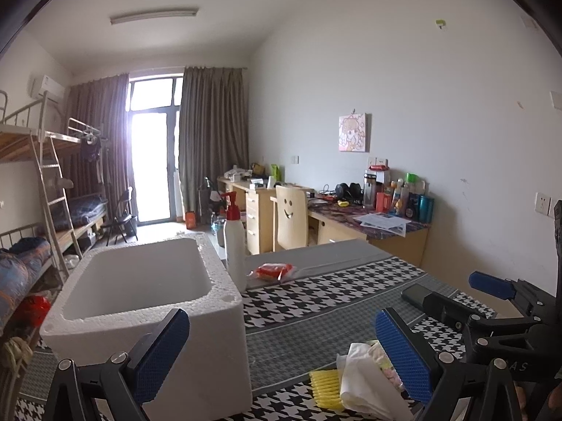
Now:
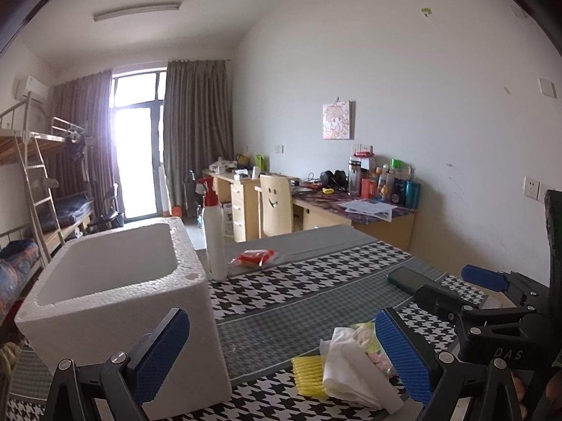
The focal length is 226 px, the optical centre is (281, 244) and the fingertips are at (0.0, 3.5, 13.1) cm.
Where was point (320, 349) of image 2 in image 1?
[337, 363]
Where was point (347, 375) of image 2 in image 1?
[362, 389]
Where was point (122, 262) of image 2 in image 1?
[146, 274]
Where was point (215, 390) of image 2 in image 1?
[237, 401]
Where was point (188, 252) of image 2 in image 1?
[220, 272]
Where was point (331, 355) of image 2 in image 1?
[348, 370]
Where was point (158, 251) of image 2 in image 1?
[185, 267]
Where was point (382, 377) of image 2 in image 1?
[395, 391]
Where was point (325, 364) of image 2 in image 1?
[342, 378]
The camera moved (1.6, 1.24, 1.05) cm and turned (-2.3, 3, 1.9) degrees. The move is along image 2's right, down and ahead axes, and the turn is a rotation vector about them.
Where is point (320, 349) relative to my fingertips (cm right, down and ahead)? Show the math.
Same point in image 1: (337, 363)
Lens distortion: too large to triangulate
Estimated depth ≈ 27.1 cm
Right of the camera ≈ 5.1 cm
Down from the camera ≈ 13.8 cm
From the fingertips = (right, down, depth) - fingertips = (5.1, 13.8, 27.1) - (0.0, 3.5, 13.1) = (5.1, 10.3, 14.0) cm
Between the fingers? no
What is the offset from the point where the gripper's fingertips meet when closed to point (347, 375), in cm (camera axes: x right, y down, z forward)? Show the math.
Same point in image 1: (362, 389)
Lens distortion: too large to triangulate
Estimated depth ≈ 20.6 cm
Right of the camera ≈ 7.1 cm
Down from the camera ≈ 14.2 cm
From the fingertips = (right, down, depth) - fingertips = (7.1, 14.2, 20.6) - (0.0, 3.5, 13.1) = (7.1, 10.7, 7.5) cm
Between the fingers? no
